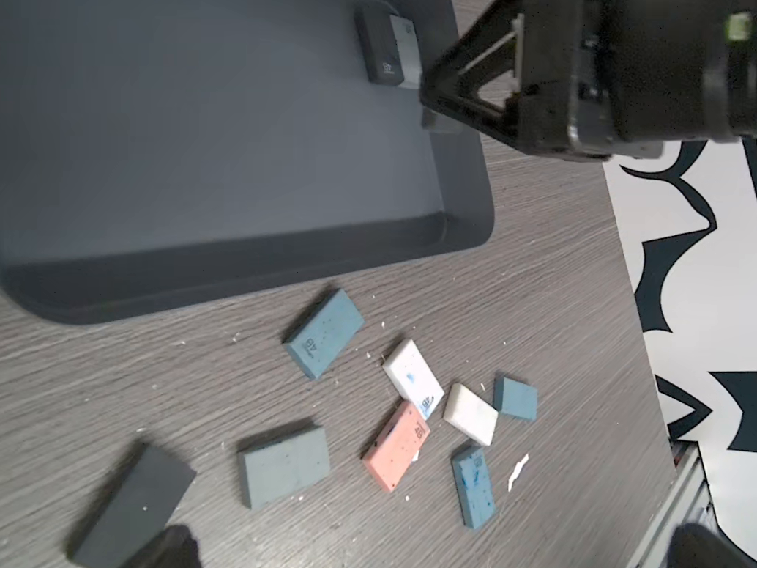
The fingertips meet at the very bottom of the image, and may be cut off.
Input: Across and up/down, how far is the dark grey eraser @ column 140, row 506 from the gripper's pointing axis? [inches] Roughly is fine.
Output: In the tool frame, pointing the fingers straight at the dark grey eraser @ column 140, row 506 calls for a shift of 5 in left and 3 in down.
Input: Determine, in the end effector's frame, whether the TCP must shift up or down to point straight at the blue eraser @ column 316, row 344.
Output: For pointing at the blue eraser @ column 316, row 344, the required vertical shift in the end effector's frame is down.
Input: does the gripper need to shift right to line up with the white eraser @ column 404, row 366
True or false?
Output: false
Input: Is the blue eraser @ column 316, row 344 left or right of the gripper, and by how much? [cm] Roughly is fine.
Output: For the blue eraser @ column 316, row 344: 6 cm left.
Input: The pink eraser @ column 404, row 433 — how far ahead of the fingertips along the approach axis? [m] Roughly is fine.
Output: 0.17 m more.
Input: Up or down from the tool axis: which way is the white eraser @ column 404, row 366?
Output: In the end effector's frame, the vertical direction toward the white eraser @ column 404, row 366 is down.
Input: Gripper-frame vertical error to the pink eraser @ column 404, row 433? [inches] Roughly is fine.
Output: The gripper's vertical error to the pink eraser @ column 404, row 433, expressed in its own frame, is 5 in down.
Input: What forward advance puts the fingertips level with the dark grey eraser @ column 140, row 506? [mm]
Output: 78 mm or so.
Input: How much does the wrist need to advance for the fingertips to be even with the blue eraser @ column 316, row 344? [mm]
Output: The blue eraser @ column 316, row 344: 162 mm.
